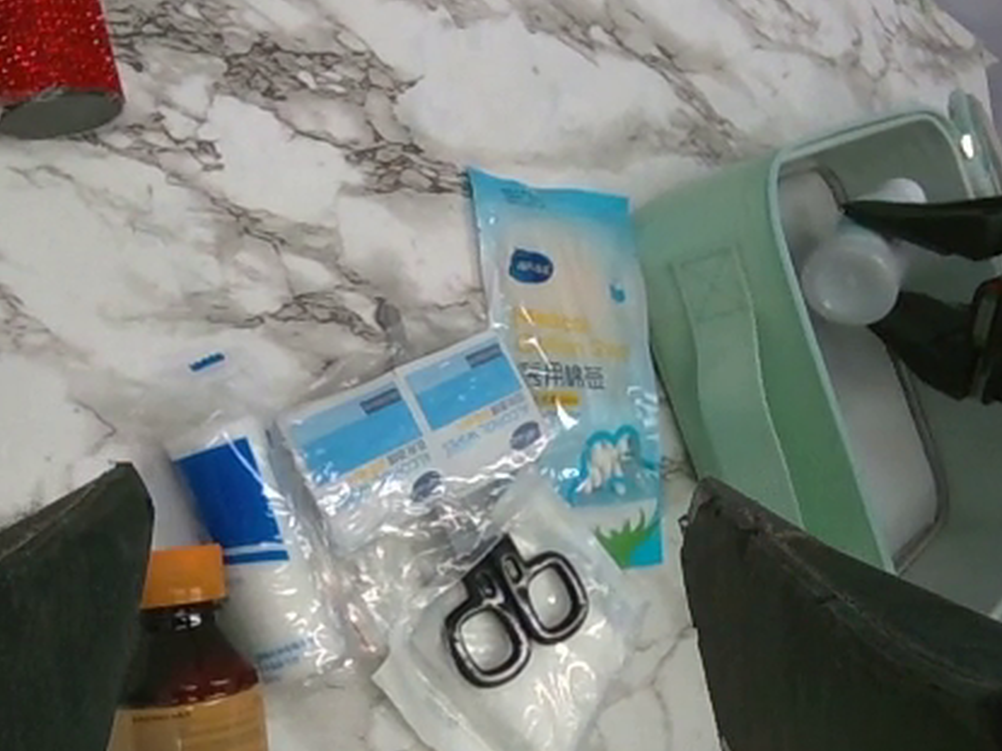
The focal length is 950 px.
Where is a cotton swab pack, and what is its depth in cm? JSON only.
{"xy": [556, 249], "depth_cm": 41.5}
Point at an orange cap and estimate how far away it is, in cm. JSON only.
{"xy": [187, 575], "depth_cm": 26.4}
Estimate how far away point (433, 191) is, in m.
0.394
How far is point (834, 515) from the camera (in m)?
0.402
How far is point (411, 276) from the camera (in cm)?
37.8
